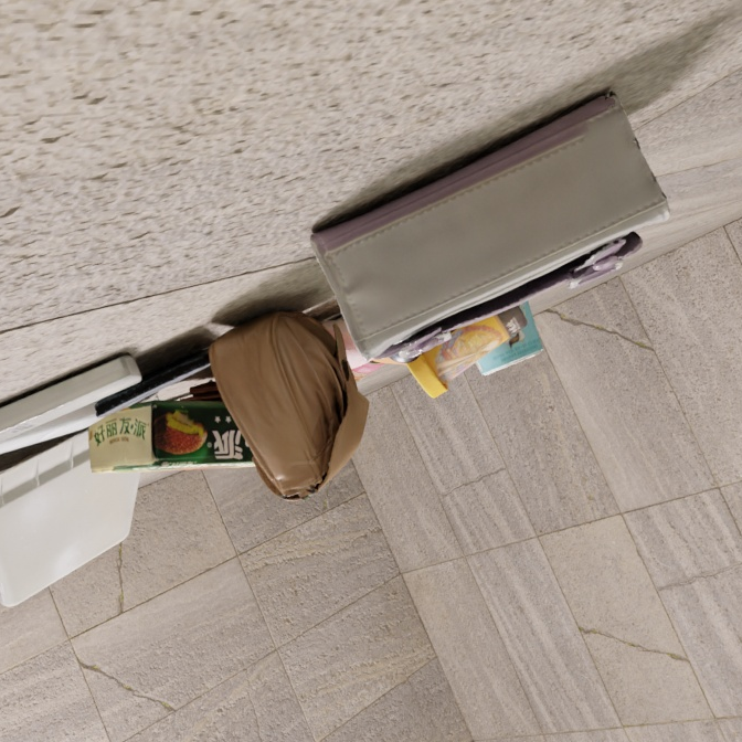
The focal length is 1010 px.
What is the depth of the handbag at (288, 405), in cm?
84.3
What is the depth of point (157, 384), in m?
0.831
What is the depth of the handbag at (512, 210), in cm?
64.6
